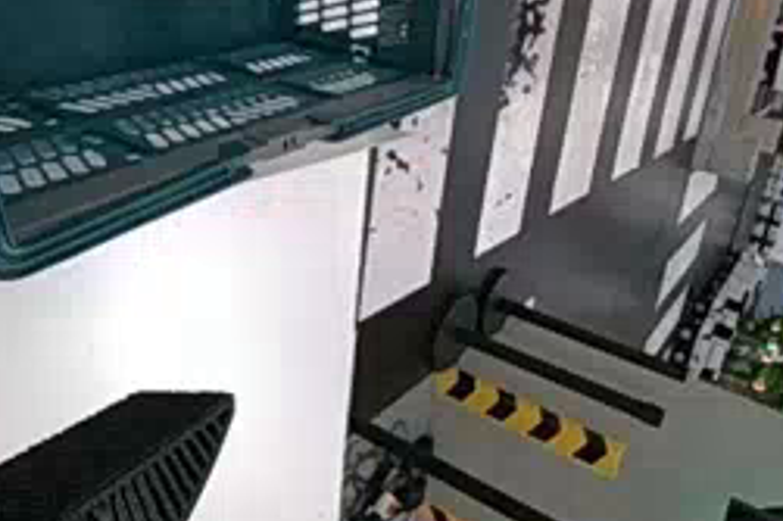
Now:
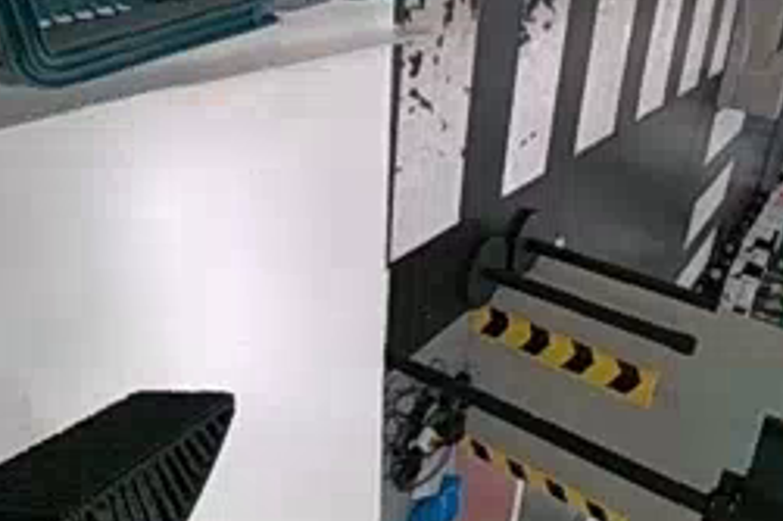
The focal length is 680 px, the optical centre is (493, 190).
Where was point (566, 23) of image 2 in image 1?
[545, 88]
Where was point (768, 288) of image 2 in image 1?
[738, 350]
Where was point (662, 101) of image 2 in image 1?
[638, 163]
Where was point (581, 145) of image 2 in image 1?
[557, 204]
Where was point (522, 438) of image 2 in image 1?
[483, 512]
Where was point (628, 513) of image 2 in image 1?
out of view
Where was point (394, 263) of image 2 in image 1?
[362, 323]
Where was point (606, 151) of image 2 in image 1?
[581, 210]
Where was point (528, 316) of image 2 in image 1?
[495, 380]
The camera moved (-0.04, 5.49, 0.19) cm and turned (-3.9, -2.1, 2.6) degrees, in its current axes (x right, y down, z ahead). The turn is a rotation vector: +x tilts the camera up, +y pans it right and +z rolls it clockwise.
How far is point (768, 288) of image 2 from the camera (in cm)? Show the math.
In image 1: (738, 350)
Lens distortion: small
With the camera's turn undone = (738, 350) rotated by (3.9, 2.1, -2.6) degrees = (769, 292)
Disparity in y = 292 - 288 = 4 px, too small to triangulate
Depth ~ 1026.6 cm
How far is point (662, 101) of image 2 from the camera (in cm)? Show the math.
In image 1: (638, 163)
Lens distortion: small
With the camera's turn undone = (638, 163) rotated by (3.9, 2.1, -2.6) degrees = (663, 109)
Disparity in y = 109 - 101 = 8 px, too small to triangulate
Depth ~ 459.7 cm
